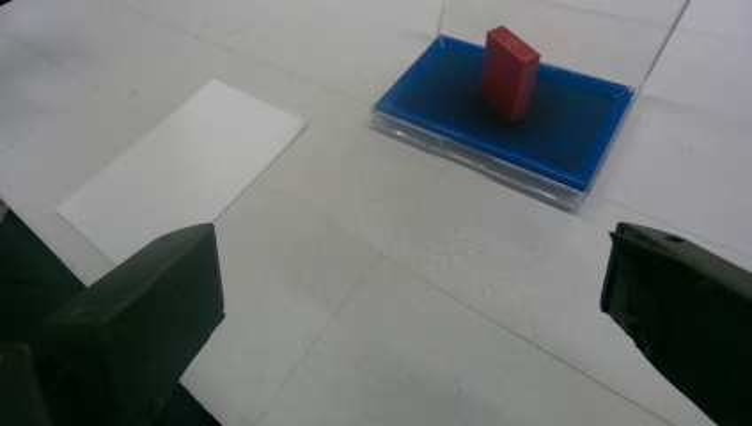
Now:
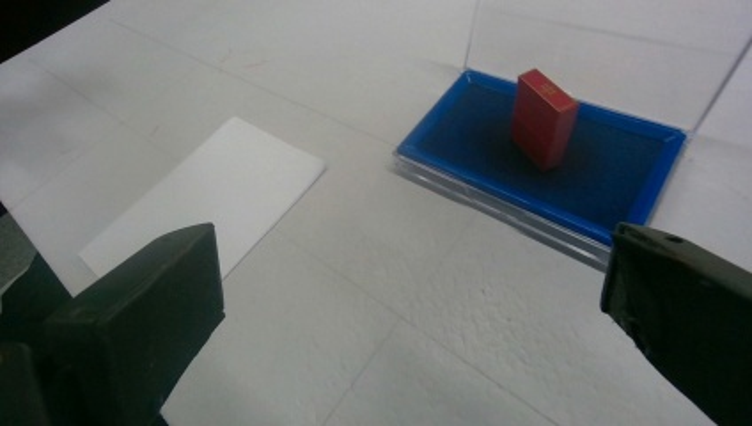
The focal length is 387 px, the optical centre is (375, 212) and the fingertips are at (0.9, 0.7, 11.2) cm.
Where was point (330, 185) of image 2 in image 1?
[311, 141]
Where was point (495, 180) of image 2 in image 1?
[466, 131]
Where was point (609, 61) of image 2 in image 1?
[567, 30]
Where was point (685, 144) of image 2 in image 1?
[632, 100]
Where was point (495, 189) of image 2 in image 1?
[467, 138]
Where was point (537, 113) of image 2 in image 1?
[504, 66]
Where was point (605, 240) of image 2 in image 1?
[564, 180]
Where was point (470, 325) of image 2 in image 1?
[444, 259]
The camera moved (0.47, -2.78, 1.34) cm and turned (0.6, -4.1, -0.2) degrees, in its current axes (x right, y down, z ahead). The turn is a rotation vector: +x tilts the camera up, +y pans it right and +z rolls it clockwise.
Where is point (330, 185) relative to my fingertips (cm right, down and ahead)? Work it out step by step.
Same point in image 1: (311, 141)
Lens distortion: small
Without the rotation = (311, 141) rotated by (-0.6, 4.1, 0.2) degrees = (339, 146)
Parallax in y = 146 − 185 = -39 px
Pixels from centre = 146 − 212 = -66 px
Depth = (focal length × move down − pixels from centre × move ahead) ÷ parallax = (387 × (-2.78) − (-66) × 1.34) ÷ (-39) = (-1075.86 − (-88.44)) ÷ (-39) = -987.42 ÷ (-39) = 25.3 cm
Right of the camera = (x − centre x) × depth ÷ focal length = (330 − 375) × 25.3 ÷ 387 = -2.9 cm
Down from the camera = (y − centre y) × depth ÷ focal length = (185 − 212) × 25.3 ÷ 387 = -1.8 cm
From the fingertips = (right, down, depth) − fingertips = (-2.9, -1.8, 25.3) − (0.9, 0.7, 11.2) = (-3.8, -2.5, 14.1) cm
Between the fingers? no
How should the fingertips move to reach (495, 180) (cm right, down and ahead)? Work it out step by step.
Same point in image 1: (466, 131)
Lens distortion: small
Without the rotation = (466, 131) rotated by (-0.6, 4.1, 0.2) degrees = (496, 134)
Parallax in y = 134 − 180 = -46 px
Pixels from centre = 134 − 212 = -78 px
Depth = (focal length × move down − pixels from centre × move ahead) ÷ parallax = (387 × (-2.78) − (-78) × 1.34) ÷ (-46) = (-1075.86 − (-104.52)) ÷ (-46) = -971.34 ÷ (-46) = 21.1 cm
Right of the camera = (x − centre x) × depth ÷ focal length = (495 − 375) × 21.1 ÷ 387 = 6.5 cm
Down from the camera = (y − centre y) × depth ÷ focal length = (180 − 212) × 21.1 ÷ 387 = -1.7 cm
From the fingertips = (right, down, depth) − fingertips = (6.5, -1.7, 21.1) − (0.9, 0.7, 11.2) = (5.6, -2.4, 9.9) cm
Between the fingers? no
